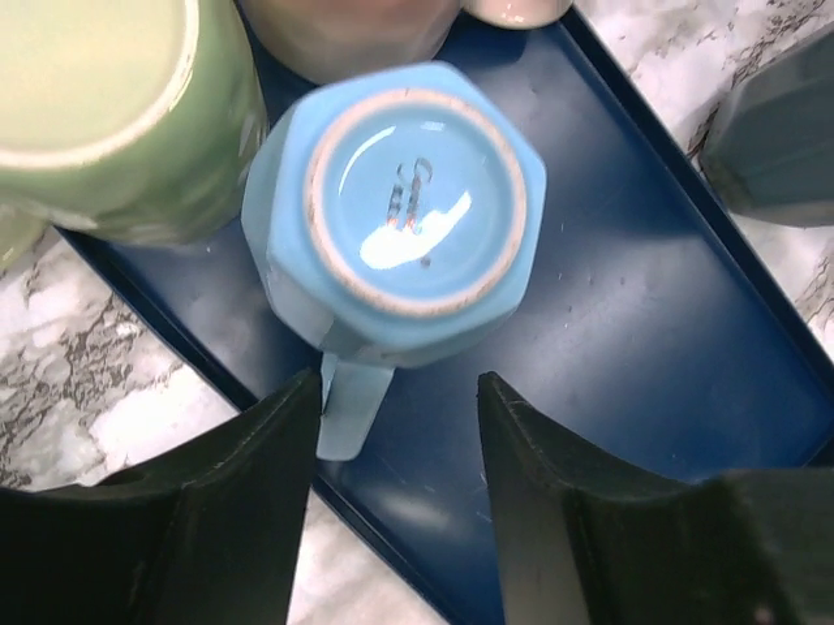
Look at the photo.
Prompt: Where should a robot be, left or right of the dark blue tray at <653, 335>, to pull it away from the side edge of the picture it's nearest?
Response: left

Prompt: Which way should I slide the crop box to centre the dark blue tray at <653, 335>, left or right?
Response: right

